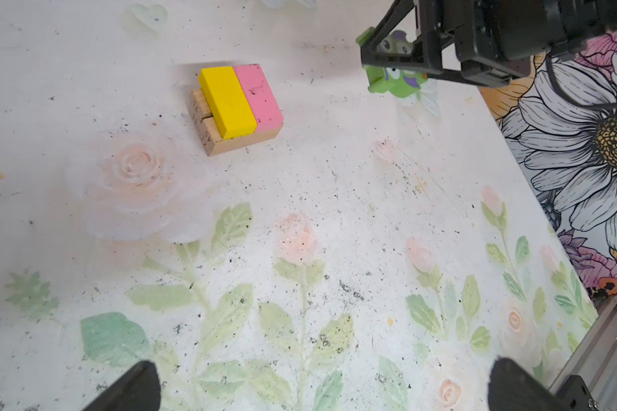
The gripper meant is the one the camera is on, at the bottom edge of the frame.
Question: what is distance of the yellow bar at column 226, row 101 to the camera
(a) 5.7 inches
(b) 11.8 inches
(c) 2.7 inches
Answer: b

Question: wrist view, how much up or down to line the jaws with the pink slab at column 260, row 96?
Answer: 0.6 inches up

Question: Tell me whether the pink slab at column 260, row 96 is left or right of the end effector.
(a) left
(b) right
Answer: a

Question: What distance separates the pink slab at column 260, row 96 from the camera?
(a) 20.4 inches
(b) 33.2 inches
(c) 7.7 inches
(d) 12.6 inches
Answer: d

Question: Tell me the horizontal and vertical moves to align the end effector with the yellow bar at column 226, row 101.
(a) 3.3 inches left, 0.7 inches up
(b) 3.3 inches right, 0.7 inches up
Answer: a

